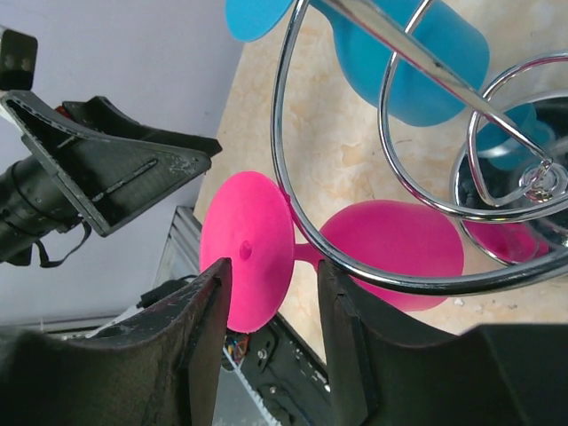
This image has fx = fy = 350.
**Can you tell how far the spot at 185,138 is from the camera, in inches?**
about 12.5 inches

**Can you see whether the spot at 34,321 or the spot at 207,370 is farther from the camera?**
the spot at 34,321

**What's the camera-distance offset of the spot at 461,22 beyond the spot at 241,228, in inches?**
about 2.4 inches

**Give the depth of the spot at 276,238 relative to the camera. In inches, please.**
about 5.7 inches

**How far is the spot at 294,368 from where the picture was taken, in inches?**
about 18.1 inches

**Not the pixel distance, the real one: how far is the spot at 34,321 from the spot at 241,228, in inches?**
about 29.8 inches

